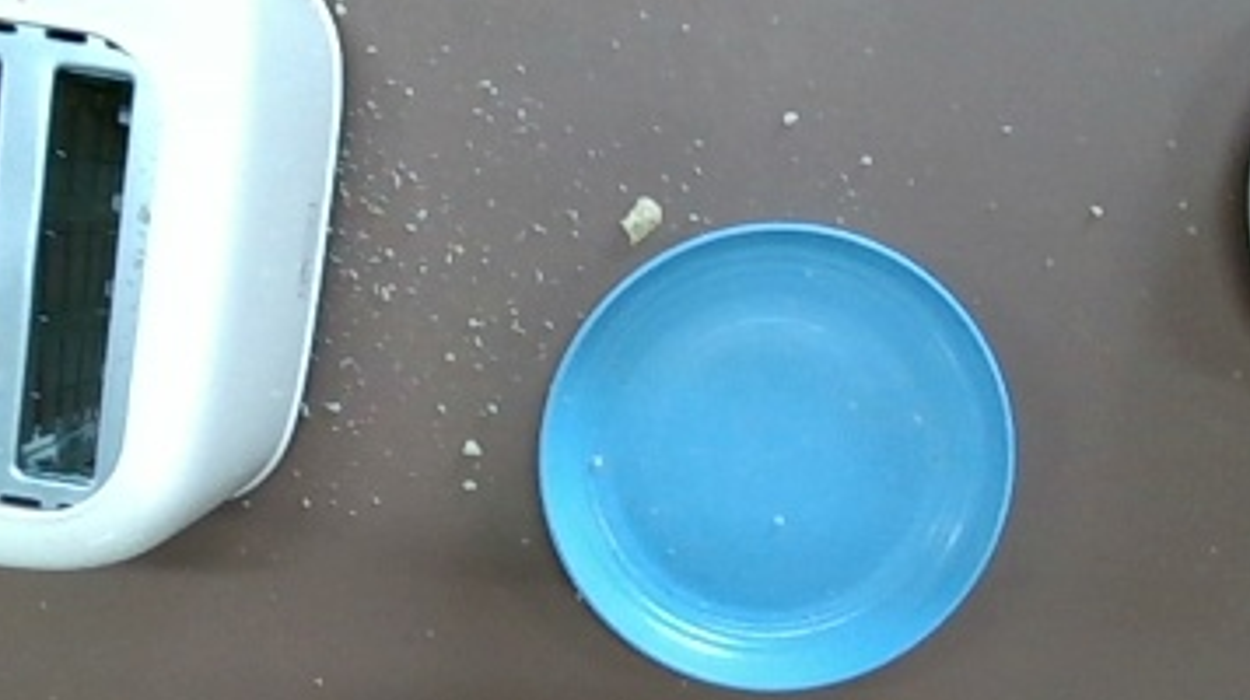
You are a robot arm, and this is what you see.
Grasp planning: width of the blue plate at column 775, row 442, in millimetres? A rough figure will do. -> Just about 198 millimetres.
